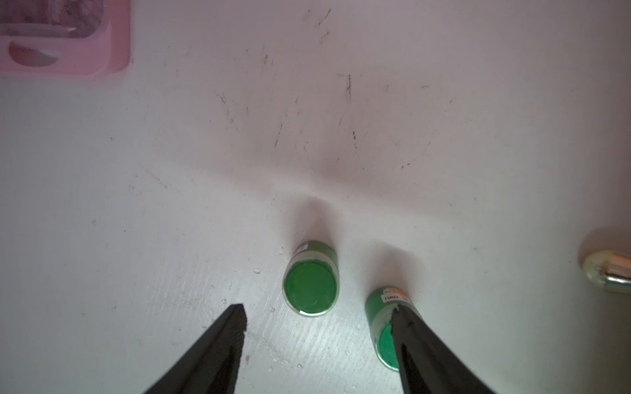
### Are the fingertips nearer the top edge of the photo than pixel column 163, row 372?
yes

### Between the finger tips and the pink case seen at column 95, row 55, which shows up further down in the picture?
the finger tips

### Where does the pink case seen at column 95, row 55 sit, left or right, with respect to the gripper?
left

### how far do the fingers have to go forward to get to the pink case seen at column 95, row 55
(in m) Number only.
0.104

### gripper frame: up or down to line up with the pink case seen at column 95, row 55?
up

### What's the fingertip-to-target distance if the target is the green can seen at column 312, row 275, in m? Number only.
0.033

